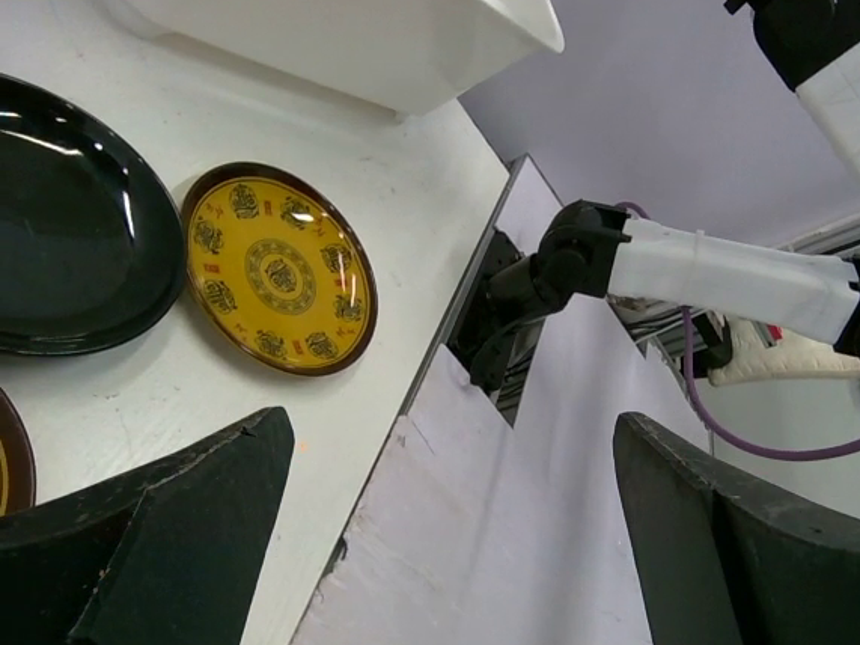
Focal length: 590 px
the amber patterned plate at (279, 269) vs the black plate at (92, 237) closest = black plate
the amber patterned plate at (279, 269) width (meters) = 0.150
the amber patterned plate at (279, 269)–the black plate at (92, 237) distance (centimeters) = 11.8
